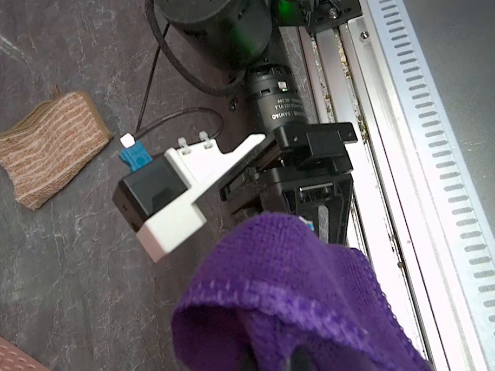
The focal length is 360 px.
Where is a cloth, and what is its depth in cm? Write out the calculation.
Pixel: (59, 137)
Edge pixels: (9, 176), (99, 114)
Apparent size = sqrt((99 - 9)^2 + (176 - 114)^2) = 109 px
Physical size ≈ 13.7 cm
Distance = focal length * physical size / apparent size = 360 * 13.7 / 109 = 45.2 cm
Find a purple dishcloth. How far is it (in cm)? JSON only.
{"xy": [279, 292], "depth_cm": 7.7}
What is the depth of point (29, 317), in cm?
42.0
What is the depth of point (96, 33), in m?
0.569
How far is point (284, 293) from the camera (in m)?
0.078
